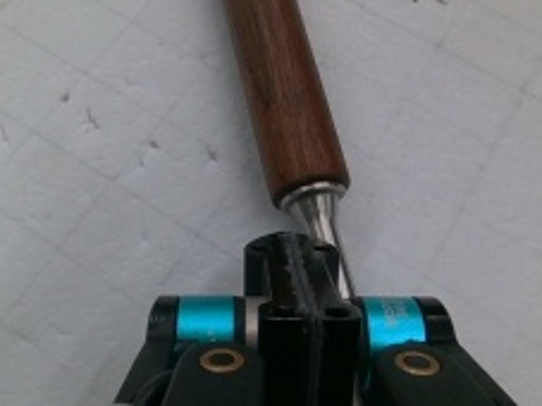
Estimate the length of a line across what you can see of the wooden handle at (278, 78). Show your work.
True span ≈ 1.6 cm
Edges: (245, 87), (316, 69)
Span in pixels = √((316 − 245)² + (87 − 69)²) = 73 px
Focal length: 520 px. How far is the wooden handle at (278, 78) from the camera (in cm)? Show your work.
Distance from the camera = focal length × true span ÷ span in pixels = 520 × 1.6 ÷ 73 = 11.4 cm
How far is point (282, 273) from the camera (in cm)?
8.3
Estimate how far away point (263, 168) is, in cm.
11.0
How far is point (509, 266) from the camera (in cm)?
11.7
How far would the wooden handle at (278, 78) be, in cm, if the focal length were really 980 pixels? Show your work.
Distance from the camera = focal length × true span ÷ span in pixels = 980 × 1.6 ÷ 73 = 21.5 cm
